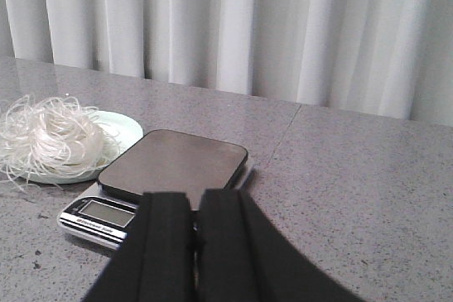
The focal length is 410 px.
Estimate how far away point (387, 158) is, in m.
0.56
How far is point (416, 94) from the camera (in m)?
0.69
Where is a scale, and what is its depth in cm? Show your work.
Pixel: (168, 160)
Edge pixels: (63, 228), (228, 142)
Span in pixels = sqrt((228 - 63)^2 + (228 - 142)^2) = 186 px
Actual span ≈ 21.8 cm
Distance from the camera = focal length * actual span / span in pixels = 410 * 21.8 / 186 = 48.1 cm
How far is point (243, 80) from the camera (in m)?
0.78
